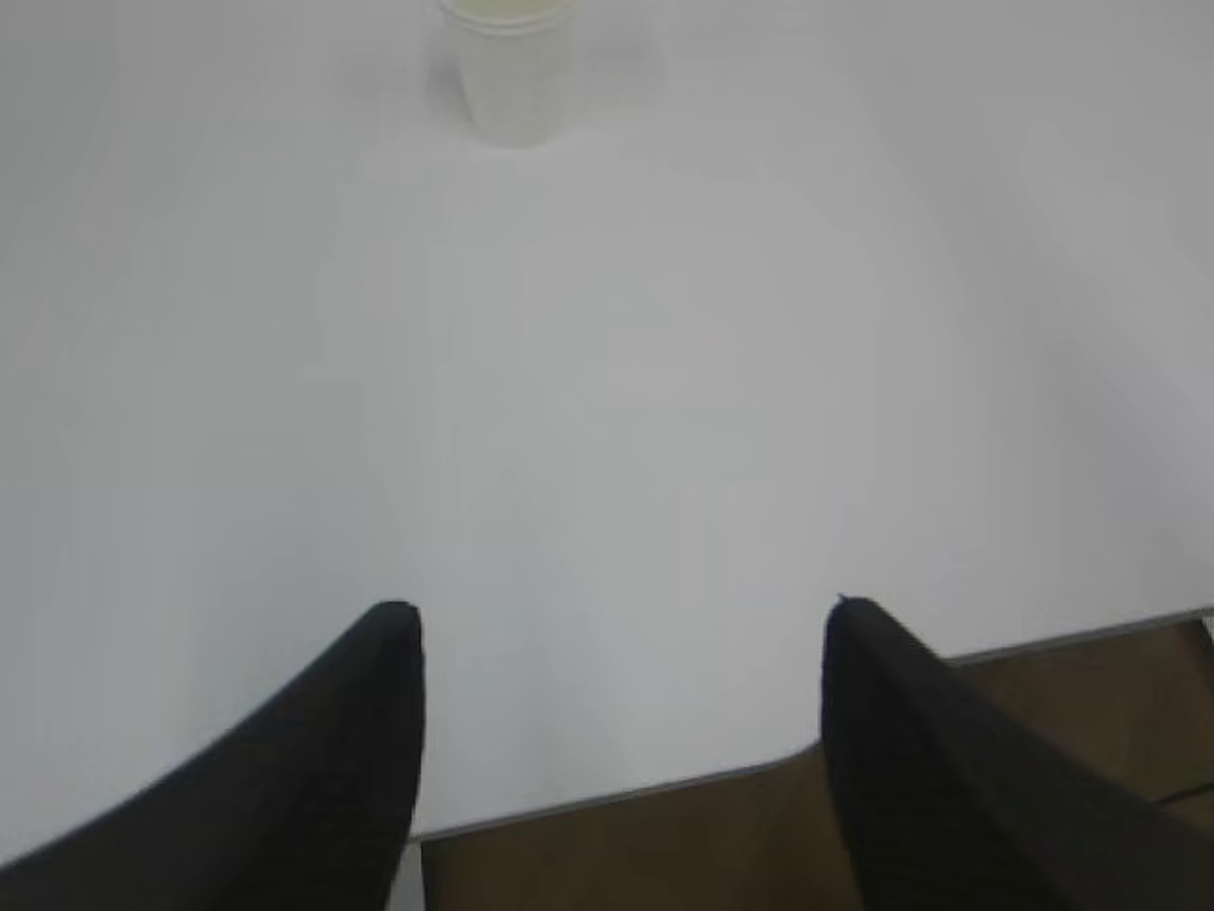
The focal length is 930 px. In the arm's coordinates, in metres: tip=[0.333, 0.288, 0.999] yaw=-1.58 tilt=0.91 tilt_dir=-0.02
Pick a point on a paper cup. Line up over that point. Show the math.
Paper cup: pixel (509, 73)
Spot straight below the gripper: (598, 874)
Offset right in the picture ≈ -0.052 m
Offset up in the picture ≈ 0.361 m
Picture right, in the arm's axes = (cos(yaw), sin(yaw)) = (cos(-1.58), sin(-1.58)) = (-0.009, -1.000)
Picture up, in the arm's axes = (-sin(yaw), cos(yaw)) = (1.000, -0.009)
Move = offset right · picture right + offset up · picture up = -0.052 · (-0.009, -1.000) + 0.361 · (1.000, -0.009) = (0.361, 0.049) m
New position = tip + move = (0.333, 0.288) + (0.361, 0.049) = (0.694, 0.337) m
Distance to move = √(0.361² + 0.049²) = 0.364 m
Lined up to begin with (within 0.02 m)? 0.364 ≥ 0.02, so no
